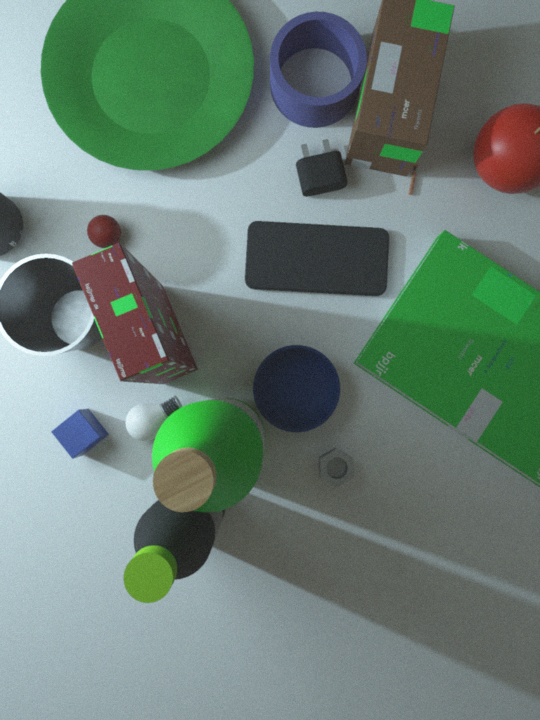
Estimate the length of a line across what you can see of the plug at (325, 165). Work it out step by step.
Physical size ≈ 4.5 cm
Endpoints: (297, 172), (342, 162)
Size in pixels = sqrt((342 - 297)^2 + (172 - 162)^2) = 46 px
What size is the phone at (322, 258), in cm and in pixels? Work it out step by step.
Physical size ≈ 14.1 cm
Endpoints: (246, 254), (387, 262)
Size in pixels = sqrt((387 - 246)^2 + (262 - 254)^2) = 141 px
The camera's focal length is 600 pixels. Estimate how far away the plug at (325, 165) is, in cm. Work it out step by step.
Depth = focal length * physical size / size in pixels = 600 * 4.5 / 46 = 58.7 cm
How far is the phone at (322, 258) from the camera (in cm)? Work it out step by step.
Depth = focal length * physical size / size in pixels = 600 * 14.1 / 141 = 60.0 cm
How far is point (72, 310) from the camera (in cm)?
59.8
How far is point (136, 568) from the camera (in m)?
0.361
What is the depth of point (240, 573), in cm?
58.8
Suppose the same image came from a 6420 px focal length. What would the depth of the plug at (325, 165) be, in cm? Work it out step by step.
Depth = focal length * physical size / size in pixels = 6420 * 4.5 / 46 = 628.0 cm
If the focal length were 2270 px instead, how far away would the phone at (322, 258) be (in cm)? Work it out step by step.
Depth = focal length * physical size / size in pixels = 2270 * 14.1 / 141 = 227.0 cm
